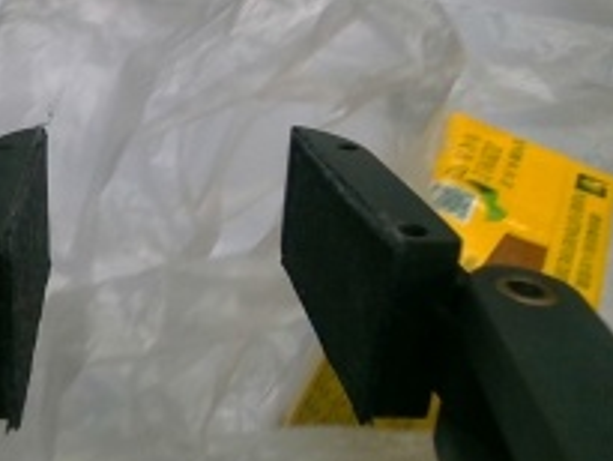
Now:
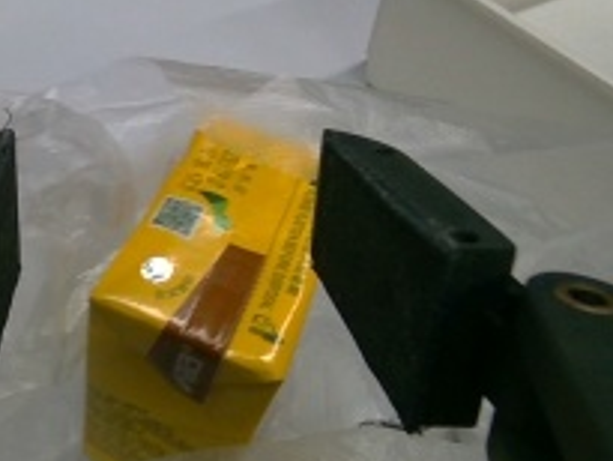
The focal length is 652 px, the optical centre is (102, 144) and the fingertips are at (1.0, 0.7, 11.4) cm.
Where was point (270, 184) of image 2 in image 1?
[538, 174]
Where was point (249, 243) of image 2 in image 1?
[528, 234]
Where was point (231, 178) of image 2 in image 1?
[498, 167]
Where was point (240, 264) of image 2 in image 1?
[521, 257]
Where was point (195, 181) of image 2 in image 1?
[463, 169]
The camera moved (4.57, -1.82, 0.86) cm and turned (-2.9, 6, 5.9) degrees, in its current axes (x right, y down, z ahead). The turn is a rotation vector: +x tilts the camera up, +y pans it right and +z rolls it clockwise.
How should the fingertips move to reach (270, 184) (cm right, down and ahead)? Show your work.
Match in image 1: (538, 174)
Lens distortion: small
Without the rotation = (538, 174) rotated by (2.9, -6, -5.9) degrees = (445, 101)
Shift in x = 445 - 270 = 175 px
Pixels from centre = 445 - 102 = 343 px
Depth = (focal length · move right - pixels from centre · move ahead) / shift = (652 · 4.57 - 343 · 0.86) / 175 = (2979.64 - 294.98) / 175 = 2684.66 / 175 = 15.3 cm
Right of the camera = (x - centre x) · depth / focal length = (270 - 102) · 15.3 / 652 = 3.9 cm
Down from the camera = (y - centre y) · depth / focal length = (184 - 144) · 15.3 / 652 = 0.9 cm
From the fingertips = (right, down, depth) - fingertips = (3.9, 0.9, 15.3) - (1.0, 0.7, 11.4) = (2.9, 0.2, 3.9) cm
If I closed now, would that point be between the fingertips? no
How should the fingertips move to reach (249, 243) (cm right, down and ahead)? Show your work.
Match in image 1: (528, 234)
Lens distortion: small
Without the rotation = (528, 234) rotated by (2.9, -6, -5.9) degrees = (440, 158)
Shift in x = 440 - 249 = 191 px
Pixels from centre = 440 - 102 = 338 px
Depth = (focal length · move right - pixels from centre · move ahead) / shift = (652 · 4.57 - 338 · 0.86) / 191 = (2979.64 - 290.68) / 191 = 2688.96 / 191 = 14.1 cm
Right of the camera = (x - centre x) · depth / focal length = (249 - 102) · 14.1 / 652 = 3.2 cm
Down from the camera = (y - centre y) · depth / focal length = (243 - 144) · 14.1 / 652 = 2.1 cm
From the fingertips = (right, down, depth) - fingertips = (3.2, 2.1, 14.1) - (1.0, 0.7, 11.4) = (2.2, 1.4, 2.7) cm
If I closed now, would that point be between the fingertips? no
